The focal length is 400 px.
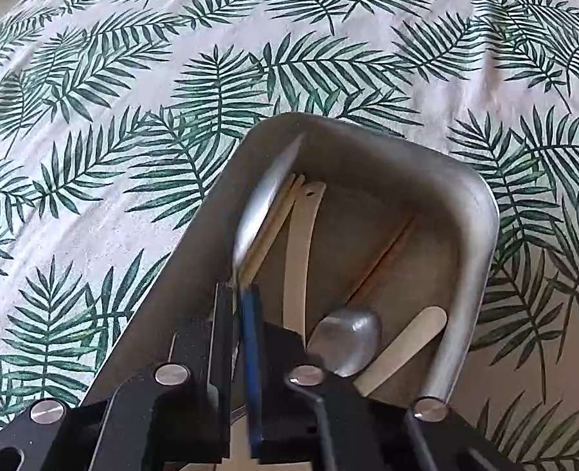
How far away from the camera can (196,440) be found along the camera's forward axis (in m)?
0.068

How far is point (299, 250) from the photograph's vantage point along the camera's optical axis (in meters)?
0.206

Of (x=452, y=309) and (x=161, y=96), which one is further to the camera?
(x=161, y=96)

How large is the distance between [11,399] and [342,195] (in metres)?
0.229

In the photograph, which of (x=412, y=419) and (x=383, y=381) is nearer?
(x=412, y=419)

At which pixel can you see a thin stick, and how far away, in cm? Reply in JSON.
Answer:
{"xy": [385, 261], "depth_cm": 20.3}

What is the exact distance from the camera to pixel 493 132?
9.36 inches

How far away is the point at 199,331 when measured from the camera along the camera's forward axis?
9.9 centimetres

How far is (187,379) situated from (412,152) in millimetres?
142

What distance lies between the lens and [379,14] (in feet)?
0.991

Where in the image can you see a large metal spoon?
(267, 197)

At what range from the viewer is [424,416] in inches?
2.84

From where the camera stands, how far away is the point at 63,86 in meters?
0.295

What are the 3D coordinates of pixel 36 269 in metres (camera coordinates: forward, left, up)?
(0.216, 0.160, -0.025)

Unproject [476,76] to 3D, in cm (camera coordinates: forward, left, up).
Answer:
(26.1, -14.7, 11.6)

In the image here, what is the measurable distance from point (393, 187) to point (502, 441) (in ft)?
0.474

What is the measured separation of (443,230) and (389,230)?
29 millimetres

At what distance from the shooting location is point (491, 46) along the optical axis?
0.904 feet

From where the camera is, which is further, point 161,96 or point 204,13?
point 204,13
